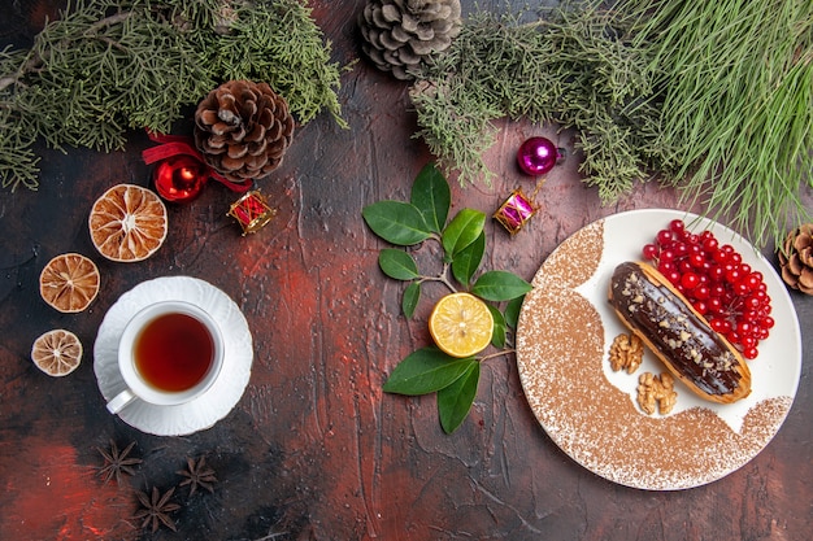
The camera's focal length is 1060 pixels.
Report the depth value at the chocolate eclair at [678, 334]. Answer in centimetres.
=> Somewhere near 92.1 centimetres.
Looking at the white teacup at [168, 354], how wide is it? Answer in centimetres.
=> 8.7 centimetres or so.
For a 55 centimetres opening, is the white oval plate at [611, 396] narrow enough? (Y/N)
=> Y
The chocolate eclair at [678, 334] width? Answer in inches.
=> About 2.0 inches.
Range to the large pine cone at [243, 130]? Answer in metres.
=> Roughly 0.869 metres.
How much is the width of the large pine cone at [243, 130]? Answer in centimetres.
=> Looks like 8.2 centimetres.
